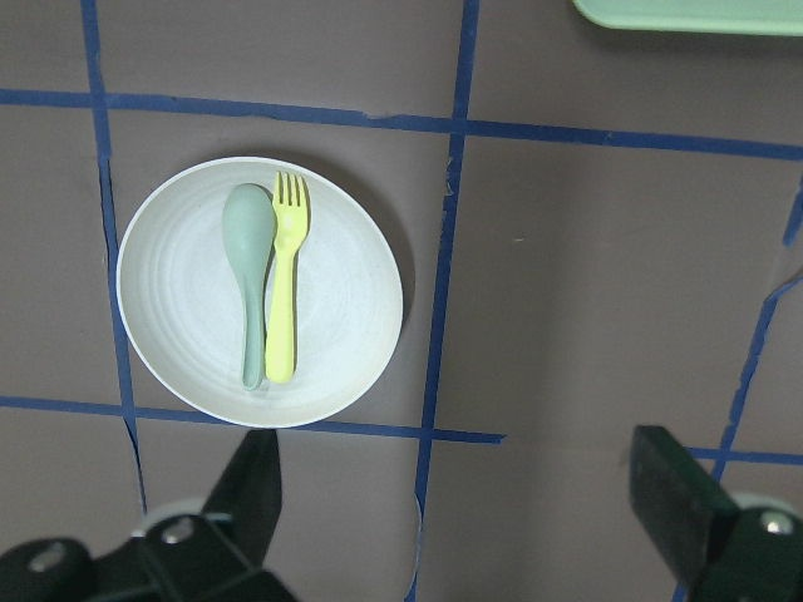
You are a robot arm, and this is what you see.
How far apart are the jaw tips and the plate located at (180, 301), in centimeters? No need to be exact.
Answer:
33 centimeters
